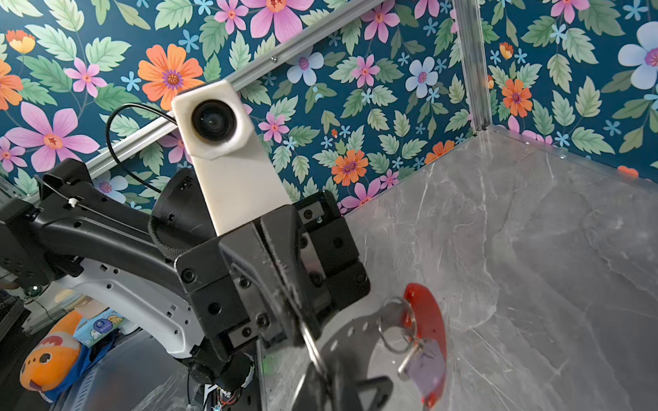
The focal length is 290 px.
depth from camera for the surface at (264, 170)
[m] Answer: 0.182
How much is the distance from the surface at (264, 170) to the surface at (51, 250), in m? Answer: 0.286
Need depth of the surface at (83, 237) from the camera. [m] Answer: 0.277
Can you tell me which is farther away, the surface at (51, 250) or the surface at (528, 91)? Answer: surface at (528, 91)
